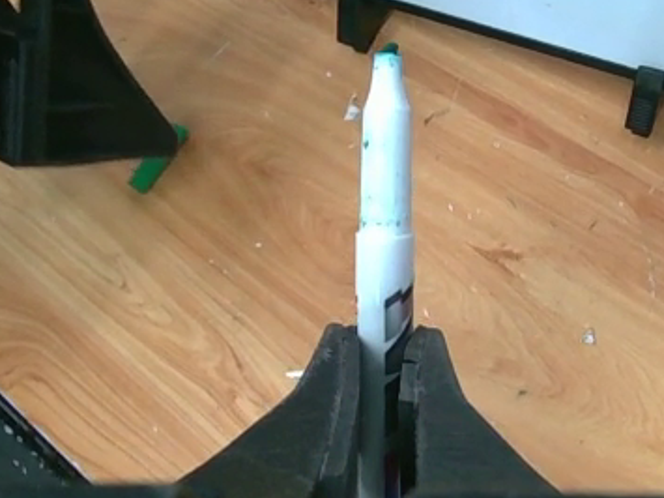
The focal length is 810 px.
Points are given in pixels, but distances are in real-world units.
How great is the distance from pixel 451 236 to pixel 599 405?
0.106m

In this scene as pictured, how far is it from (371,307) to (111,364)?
12.31 inches

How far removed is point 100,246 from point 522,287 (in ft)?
0.740

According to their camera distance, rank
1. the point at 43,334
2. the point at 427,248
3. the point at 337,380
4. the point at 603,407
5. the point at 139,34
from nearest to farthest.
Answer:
the point at 337,380, the point at 603,407, the point at 427,248, the point at 43,334, the point at 139,34

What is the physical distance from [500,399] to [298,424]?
273 mm

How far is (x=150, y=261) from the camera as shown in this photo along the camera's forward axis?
43.3 centimetres

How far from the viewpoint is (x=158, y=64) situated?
0.478 meters

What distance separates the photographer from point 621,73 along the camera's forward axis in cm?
36.4

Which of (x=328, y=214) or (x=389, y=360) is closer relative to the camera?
(x=389, y=360)

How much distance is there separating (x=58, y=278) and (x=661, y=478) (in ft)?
1.038

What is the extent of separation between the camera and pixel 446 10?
15.72 inches

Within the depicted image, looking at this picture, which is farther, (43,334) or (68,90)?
(43,334)

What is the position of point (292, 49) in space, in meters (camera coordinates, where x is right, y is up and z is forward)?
(-0.020, 0.111, 0.455)

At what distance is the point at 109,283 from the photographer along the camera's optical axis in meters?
0.435

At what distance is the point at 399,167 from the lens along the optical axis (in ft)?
0.430

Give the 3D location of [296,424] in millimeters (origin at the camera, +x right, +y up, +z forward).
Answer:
(-4, -21, 98)

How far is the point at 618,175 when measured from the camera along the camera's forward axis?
37.4 centimetres

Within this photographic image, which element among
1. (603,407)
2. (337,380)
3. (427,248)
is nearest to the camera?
(337,380)

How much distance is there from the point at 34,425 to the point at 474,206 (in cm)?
24.4

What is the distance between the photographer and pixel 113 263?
0.439m

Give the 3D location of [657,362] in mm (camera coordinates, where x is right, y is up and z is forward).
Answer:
(143, -50, 340)

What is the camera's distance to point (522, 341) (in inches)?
14.20
